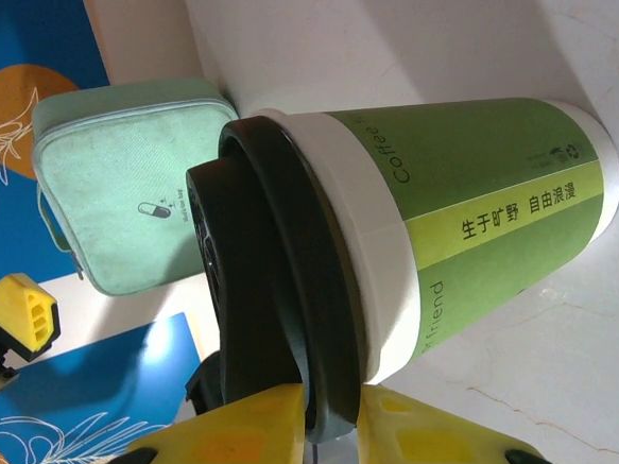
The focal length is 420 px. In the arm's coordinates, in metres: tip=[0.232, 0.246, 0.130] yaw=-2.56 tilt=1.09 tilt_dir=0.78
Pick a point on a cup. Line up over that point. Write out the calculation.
Cup: at (486, 244)
Spot straight below the gripper: (401, 371)
Offset right in the picture ≈ -0.008 m (as if seen from straight overhead; perspective puts the point's pixel right of the landing spot)
Offset up in the picture ≈ 0.022 m
Picture right, in the arm's axes = (cos(yaw), sin(yaw)) = (cos(-2.56), sin(-2.56)) = (-0.836, -0.549)
Picture up, in the arm's axes = (-sin(yaw), cos(yaw)) = (0.549, -0.836)
Move = offset right × picture right + offset up × picture up = -0.008 × (-0.836, -0.549) + 0.022 × (0.549, -0.836) = (0.019, -0.014) m
New position = tip + move = (0.232, 0.246) + (0.019, -0.014) = (0.251, 0.232) m
Length of the move = √(0.019² + (-0.014)²) = 0.024 m
Lined up already (within 0.02 m)? 0.024 ≥ 0.02, so no
